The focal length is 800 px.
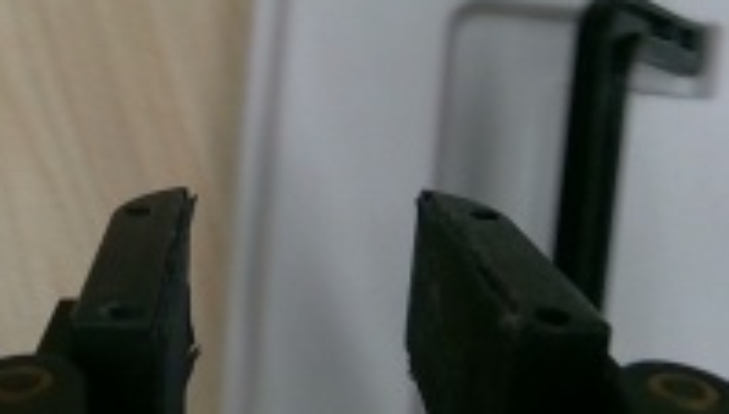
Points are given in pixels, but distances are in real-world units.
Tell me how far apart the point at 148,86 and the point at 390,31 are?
56mm

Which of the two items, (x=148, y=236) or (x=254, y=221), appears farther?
(x=254, y=221)

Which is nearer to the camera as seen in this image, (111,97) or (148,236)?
(148,236)

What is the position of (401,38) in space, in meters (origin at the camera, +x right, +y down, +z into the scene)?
(0.007, -0.034, 0.166)

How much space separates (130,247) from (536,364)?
0.044m

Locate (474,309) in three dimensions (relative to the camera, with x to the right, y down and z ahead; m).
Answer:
(0.011, 0.011, 0.086)

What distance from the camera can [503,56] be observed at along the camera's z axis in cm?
17.1

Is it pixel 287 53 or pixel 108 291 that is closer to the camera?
pixel 108 291

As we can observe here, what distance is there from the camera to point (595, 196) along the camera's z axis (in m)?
0.145

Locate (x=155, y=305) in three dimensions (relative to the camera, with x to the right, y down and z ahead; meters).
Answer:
(-0.021, 0.010, 0.076)

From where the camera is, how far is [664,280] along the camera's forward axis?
0.611 ft

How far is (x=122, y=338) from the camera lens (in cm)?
7.2

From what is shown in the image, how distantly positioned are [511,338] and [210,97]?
121mm

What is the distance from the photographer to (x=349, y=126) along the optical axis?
16.6cm

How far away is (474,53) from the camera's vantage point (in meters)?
0.170

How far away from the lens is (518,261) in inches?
3.50

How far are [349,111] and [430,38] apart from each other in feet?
0.073

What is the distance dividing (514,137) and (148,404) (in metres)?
0.117

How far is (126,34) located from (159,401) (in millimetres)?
120

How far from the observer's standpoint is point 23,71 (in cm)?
16.9

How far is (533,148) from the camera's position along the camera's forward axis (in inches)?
6.91
